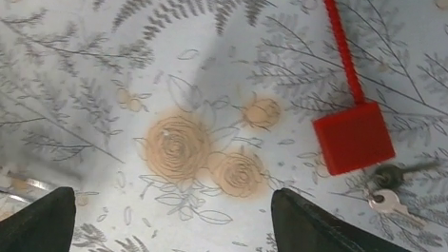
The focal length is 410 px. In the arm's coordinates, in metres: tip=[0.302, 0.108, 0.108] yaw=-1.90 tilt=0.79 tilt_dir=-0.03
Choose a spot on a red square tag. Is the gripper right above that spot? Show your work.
Red square tag: pixel (353, 137)
Going straight down, the gripper lands at: (224, 155)
Gap right in the image ≈ 0.070 m
Gap up in the image ≈ 0.014 m
Image right, in the arm's axes = (cos(yaw), sin(yaw)) = (cos(-1.90), sin(-1.90)) = (-0.323, -0.946)
Image up, in the arm's axes = (-sin(yaw), cos(yaw)) = (0.946, -0.323)
Move = gap right × image right + gap up × image up = 0.070 × (-0.323, -0.946) + 0.014 × (0.946, -0.323) = (-0.009, -0.071) m
Target = tip + move = (0.302, 0.108) + (-0.009, -0.071) = (0.293, 0.037) m
Distance to move = √((-0.009)² + (-0.071)²) = 0.072 m
Lined up (within 0.02 m)? 0.072 ≥ 0.02, so no
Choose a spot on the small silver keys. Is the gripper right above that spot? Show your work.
Small silver keys: pixel (388, 196)
Going straight down, the gripper lands at: (224, 155)
Gap right in the image ≈ 0.091 m
Gap up in the image ≈ -0.019 m
Image right, in the arm's axes = (cos(yaw), sin(yaw)) = (cos(-1.90), sin(-1.90)) = (-0.323, -0.946)
Image up, in the arm's axes = (-sin(yaw), cos(yaw)) = (0.946, -0.323)
Move = gap right × image right + gap up × image up = 0.091 × (-0.323, -0.946) + (-0.019) × (0.946, -0.323) = (-0.047, -0.080) m
Target = tip + move = (0.302, 0.108) + (-0.047, -0.080) = (0.255, 0.028) m
Distance to move = √((-0.047)² + (-0.080)²) = 0.093 m
Lined up (within 0.02 m)? 0.093 ≥ 0.02, so no
